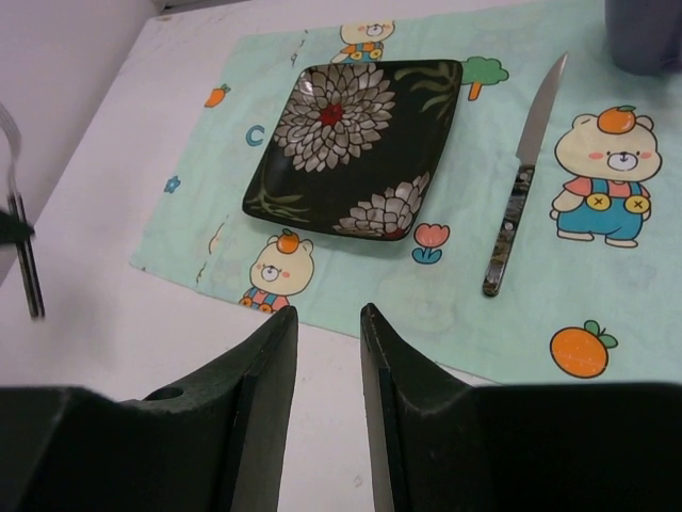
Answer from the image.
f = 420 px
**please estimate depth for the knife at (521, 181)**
0.34 m

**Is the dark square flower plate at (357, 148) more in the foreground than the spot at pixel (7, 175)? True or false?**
True

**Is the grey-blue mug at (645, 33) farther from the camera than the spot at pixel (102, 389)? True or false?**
False

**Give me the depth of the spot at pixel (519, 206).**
0.34 m

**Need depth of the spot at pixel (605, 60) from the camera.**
0.35 m

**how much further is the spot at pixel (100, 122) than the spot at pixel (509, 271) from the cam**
0.36 m

